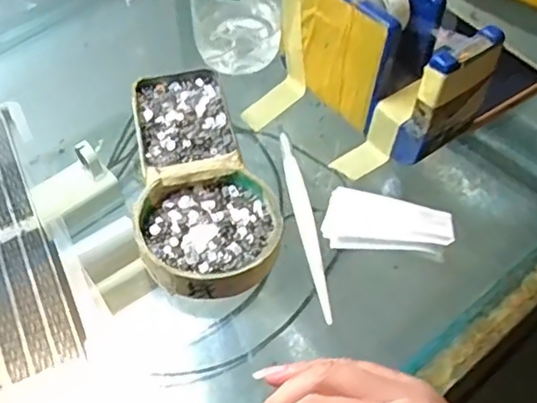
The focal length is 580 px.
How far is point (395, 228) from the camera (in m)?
0.324
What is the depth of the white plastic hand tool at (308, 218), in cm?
33.9
